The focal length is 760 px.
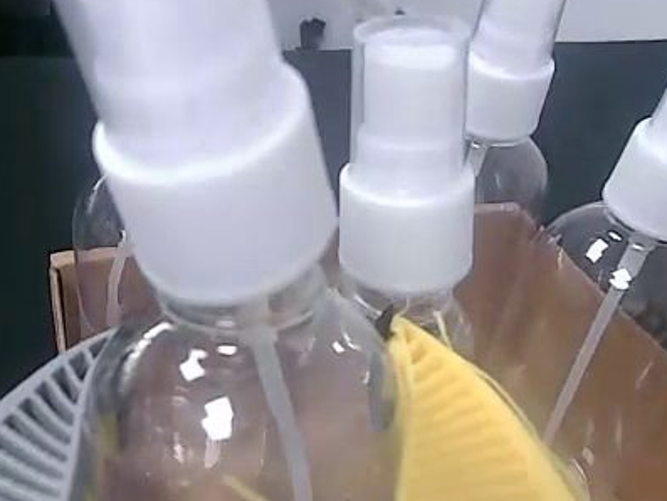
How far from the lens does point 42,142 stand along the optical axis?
320 millimetres

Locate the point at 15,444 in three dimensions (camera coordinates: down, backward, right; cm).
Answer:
(2.4, -9.3, -3.9)

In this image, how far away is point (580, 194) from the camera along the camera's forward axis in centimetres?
36.1

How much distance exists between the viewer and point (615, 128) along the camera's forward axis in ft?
1.34

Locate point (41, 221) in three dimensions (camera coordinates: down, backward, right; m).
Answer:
(-0.011, -0.286, -0.113)

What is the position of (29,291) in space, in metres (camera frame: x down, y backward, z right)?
(0.015, -0.261, -0.107)

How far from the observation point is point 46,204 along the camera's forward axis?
29.3cm

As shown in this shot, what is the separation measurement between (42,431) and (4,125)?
0.27m

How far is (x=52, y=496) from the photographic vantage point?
0.09 metres

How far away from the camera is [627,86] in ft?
1.47

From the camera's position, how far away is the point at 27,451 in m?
0.09

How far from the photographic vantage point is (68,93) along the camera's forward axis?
0.35m

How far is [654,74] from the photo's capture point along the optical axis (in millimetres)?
464
